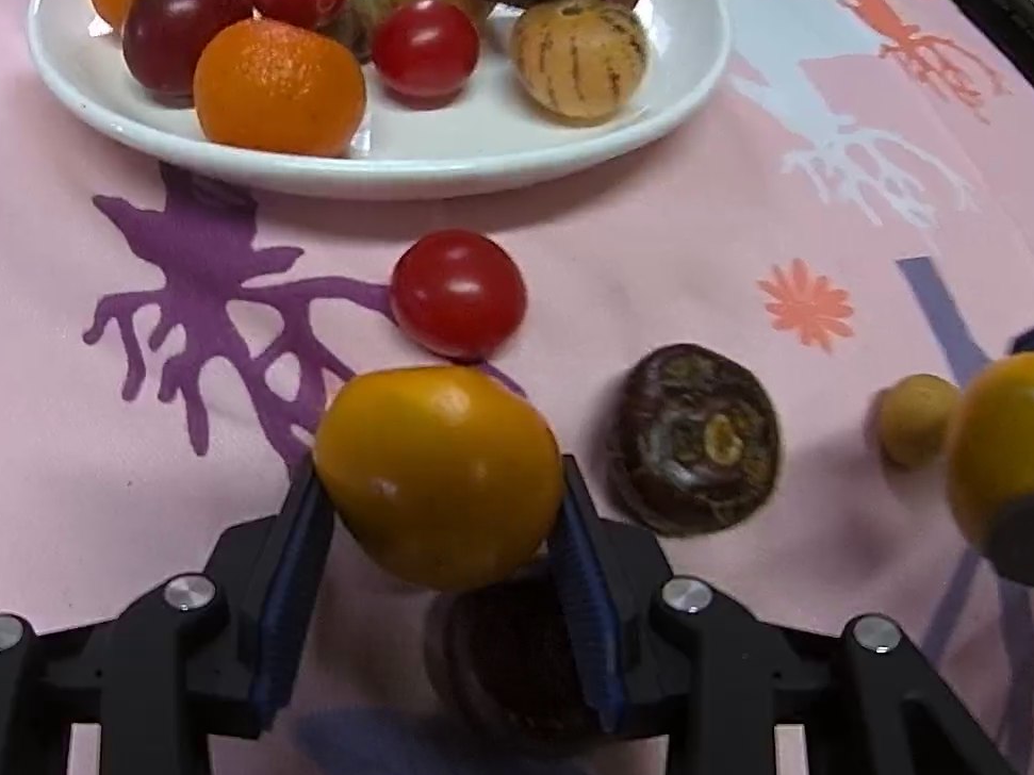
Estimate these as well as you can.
- For someone behind the camera facing the same way, is the dark brown fruit at (694,440) on their right-hand side? Format: JSON
- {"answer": "yes"}
- Working leftmost-first in the camera view, which should be grasped before the other, the small tan fruit at (916,418) or the dark brown fruit at (694,440)? Format: JSON
- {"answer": "the dark brown fruit"}
- Sorting objects by depth in ascending order, with depth measured from the camera, which comes first, the yellow-orange fruit at (439,475) or the small tan fruit at (916,418)? Format: JSON
- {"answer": "the yellow-orange fruit"}
- Exchanging the small tan fruit at (916,418) with the yellow-orange fruit at (439,475), does the small tan fruit at (916,418) travel toward the image's left or right side? Format: JSON
- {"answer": "left"}
